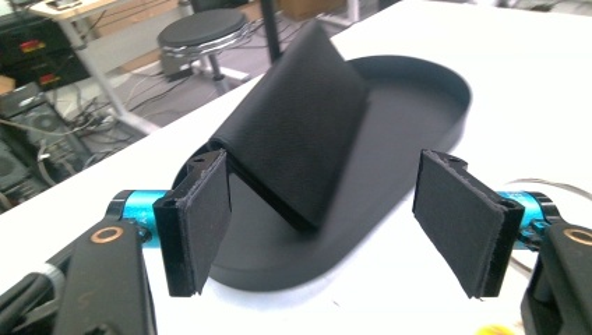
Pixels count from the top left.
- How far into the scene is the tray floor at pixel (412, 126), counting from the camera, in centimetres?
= 29.4
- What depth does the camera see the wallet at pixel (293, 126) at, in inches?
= 8.9
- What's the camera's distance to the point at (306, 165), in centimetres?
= 22.7
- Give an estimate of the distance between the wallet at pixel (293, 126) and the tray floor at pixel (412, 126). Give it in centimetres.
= 13.3
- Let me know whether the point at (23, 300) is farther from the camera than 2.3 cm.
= Yes.
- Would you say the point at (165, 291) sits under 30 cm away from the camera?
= Yes.
